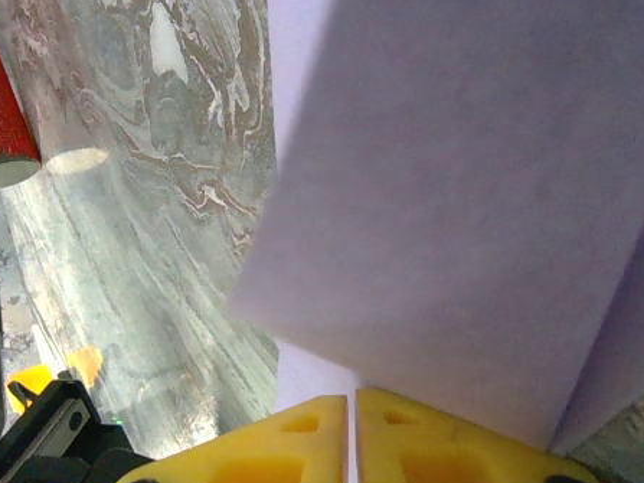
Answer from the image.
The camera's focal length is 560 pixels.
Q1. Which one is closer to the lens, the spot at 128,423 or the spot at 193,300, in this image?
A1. Between the spot at 193,300 and the spot at 128,423, the nearer to the camera turns out to be the spot at 193,300.

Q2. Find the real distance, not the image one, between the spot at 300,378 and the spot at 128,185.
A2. The direct distance between the spot at 300,378 and the spot at 128,185 works out to 4.2 in.

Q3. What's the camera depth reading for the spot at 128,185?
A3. The spot at 128,185 sits 7.5 in from the camera.

